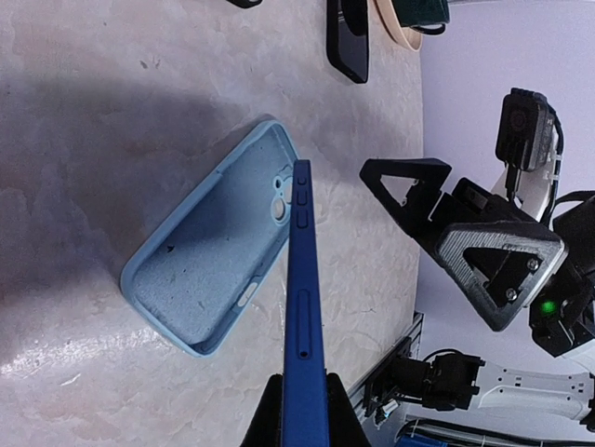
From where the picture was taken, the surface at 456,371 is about 43.2 cm away.
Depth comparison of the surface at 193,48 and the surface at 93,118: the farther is the surface at 193,48.
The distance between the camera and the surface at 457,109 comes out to 61.7 cm.
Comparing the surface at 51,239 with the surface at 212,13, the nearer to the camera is the surface at 51,239.
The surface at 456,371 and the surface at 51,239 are 52.2 cm apart.
